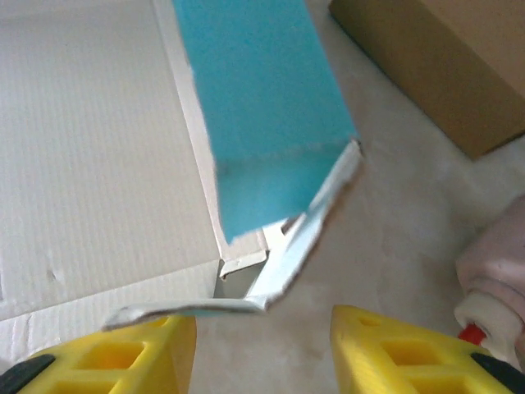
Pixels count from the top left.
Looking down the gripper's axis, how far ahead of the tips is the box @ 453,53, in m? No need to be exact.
Roughly 0.13 m.
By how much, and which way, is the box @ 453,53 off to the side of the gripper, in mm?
Right 109 mm.
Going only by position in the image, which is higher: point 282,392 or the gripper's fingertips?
The gripper's fingertips.
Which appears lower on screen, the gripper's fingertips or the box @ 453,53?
The gripper's fingertips.
